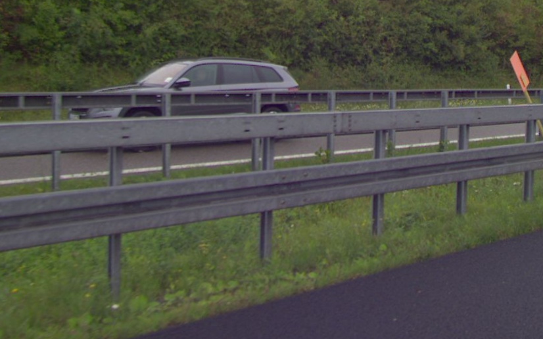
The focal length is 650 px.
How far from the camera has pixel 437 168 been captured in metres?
6.32

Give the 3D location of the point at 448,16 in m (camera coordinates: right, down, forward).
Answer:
(8.81, -7.24, 31.17)

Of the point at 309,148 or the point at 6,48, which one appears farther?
the point at 6,48

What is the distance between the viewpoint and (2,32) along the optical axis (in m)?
20.0

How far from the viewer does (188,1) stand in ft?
76.4

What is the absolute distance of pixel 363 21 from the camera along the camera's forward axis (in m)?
28.2

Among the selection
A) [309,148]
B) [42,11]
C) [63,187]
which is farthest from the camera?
[42,11]

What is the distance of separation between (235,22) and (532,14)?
20390mm

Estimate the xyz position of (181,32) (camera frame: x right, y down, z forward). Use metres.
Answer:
(-3.15, -4.63, 22.92)

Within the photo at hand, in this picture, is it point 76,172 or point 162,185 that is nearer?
point 162,185

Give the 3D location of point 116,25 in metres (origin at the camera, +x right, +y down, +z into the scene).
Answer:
(-5.27, -4.74, 22.56)

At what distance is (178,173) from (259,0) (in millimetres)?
18022

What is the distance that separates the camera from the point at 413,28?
30.1 metres

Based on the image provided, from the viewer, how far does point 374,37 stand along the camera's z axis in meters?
28.7

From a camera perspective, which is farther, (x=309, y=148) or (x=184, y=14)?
(x=184, y=14)

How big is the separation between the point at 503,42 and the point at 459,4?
595 cm

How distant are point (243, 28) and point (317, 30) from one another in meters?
3.30

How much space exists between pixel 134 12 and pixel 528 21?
26.0 m

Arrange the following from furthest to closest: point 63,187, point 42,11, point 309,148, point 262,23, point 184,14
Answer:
1. point 262,23
2. point 184,14
3. point 42,11
4. point 309,148
5. point 63,187

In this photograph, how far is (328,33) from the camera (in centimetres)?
2774

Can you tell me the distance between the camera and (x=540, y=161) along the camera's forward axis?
7294 mm

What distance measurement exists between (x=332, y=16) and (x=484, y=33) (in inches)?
413

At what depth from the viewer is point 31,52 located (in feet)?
68.4
